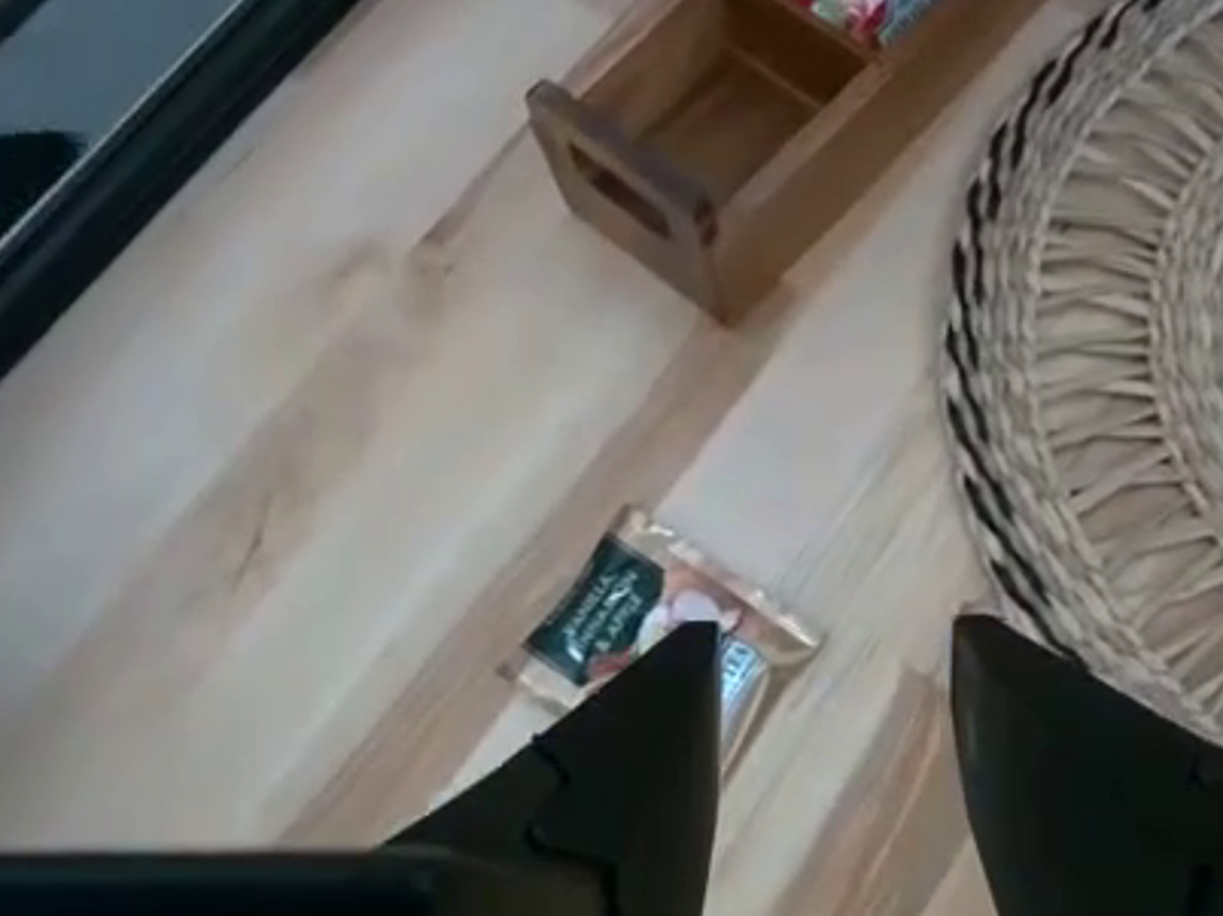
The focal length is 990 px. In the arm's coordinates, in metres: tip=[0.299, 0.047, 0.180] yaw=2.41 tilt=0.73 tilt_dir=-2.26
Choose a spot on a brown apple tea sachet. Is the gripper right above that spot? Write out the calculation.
Brown apple tea sachet: pixel (655, 588)
Spot straight below the gripper: (817, 808)
Gap right in the picture ~ -0.047 m
Gap up in the picture ~ 0.063 m
Picture right, in the arm's axes = (cos(yaw), sin(yaw)) = (cos(2.41), sin(2.41)) = (-0.744, 0.668)
Picture up, in the arm's axes = (-sin(yaw), cos(yaw)) = (-0.668, -0.744)
Move = gap right * picture right + gap up * picture up = -0.047 * (-0.744, 0.668) + 0.063 * (-0.668, -0.744) = (-0.007, -0.078) m
New position = tip + move = (0.299, 0.047) + (-0.007, -0.078) = (0.292, -0.031) m
Distance to move = sqrt((-0.007)**2 + (-0.078)**2) = 0.078 m
Lined up (within 0.02 m)? 0.078 >= 0.02, so no
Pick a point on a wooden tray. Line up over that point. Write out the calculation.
Wooden tray: pixel (728, 138)
Spot straight below the gripper: (817, 808)
Gap right in the picture ~ -0.025 m
Gap up in the picture ~ 0.217 m
Picture right, in the arm's axes = (cos(yaw), sin(yaw)) = (cos(2.41), sin(2.41)) = (-0.744, 0.668)
Picture up, in the arm's axes = (-sin(yaw), cos(yaw)) = (-0.668, -0.744)
Move = gap right * picture right + gap up * picture up = -0.025 * (-0.744, 0.668) + 0.217 * (-0.668, -0.744) = (-0.126, -0.178) m
New position = tip + move = (0.299, 0.047) + (-0.126, -0.178) = (0.173, -0.131) m
Distance to move = sqrt((-0.126)**2 + (-0.178)**2) = 0.218 m
Lined up before the move (within 0.02 m)? 0.218 >= 0.02, so no
